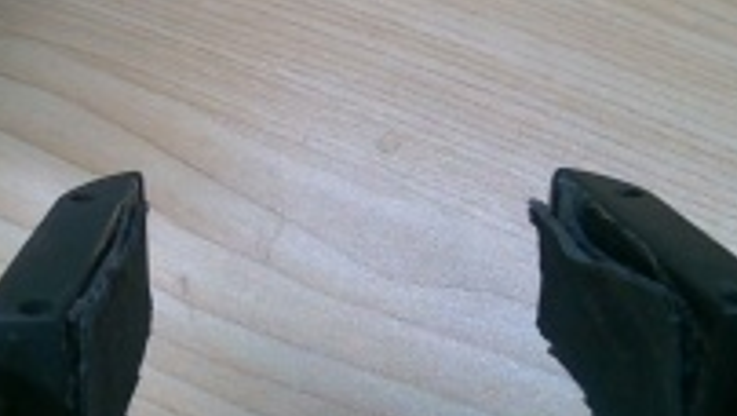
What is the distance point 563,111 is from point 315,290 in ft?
0.222

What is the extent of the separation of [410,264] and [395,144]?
0.094 ft

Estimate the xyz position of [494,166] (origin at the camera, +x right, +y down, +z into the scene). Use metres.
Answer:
(0.026, -0.009, 0.170)

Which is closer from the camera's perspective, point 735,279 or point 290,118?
point 735,279

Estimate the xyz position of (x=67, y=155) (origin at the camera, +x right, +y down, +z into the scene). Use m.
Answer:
(-0.068, -0.012, 0.172)

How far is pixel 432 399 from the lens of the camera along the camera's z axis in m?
0.145

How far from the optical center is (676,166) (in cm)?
17.0

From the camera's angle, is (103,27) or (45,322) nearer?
(45,322)

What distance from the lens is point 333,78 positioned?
0.183m

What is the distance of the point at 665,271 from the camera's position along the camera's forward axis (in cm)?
8.1

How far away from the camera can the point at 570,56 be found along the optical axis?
0.607 ft

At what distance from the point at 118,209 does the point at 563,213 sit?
5.4 cm

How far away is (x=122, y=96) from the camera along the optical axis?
180 mm

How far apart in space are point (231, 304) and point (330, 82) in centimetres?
5.8

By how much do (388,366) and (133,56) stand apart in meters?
0.097

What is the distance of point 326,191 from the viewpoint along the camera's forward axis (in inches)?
6.59

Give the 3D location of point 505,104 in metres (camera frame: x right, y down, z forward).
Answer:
(0.030, -0.023, 0.178)

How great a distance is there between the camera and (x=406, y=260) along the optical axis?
0.159 metres

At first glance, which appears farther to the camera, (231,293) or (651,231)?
(231,293)

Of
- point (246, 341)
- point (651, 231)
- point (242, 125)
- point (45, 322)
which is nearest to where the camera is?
point (45, 322)

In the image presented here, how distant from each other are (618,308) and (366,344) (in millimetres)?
71

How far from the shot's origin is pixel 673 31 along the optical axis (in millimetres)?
188

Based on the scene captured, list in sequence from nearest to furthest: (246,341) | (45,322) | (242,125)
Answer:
1. (45,322)
2. (246,341)
3. (242,125)
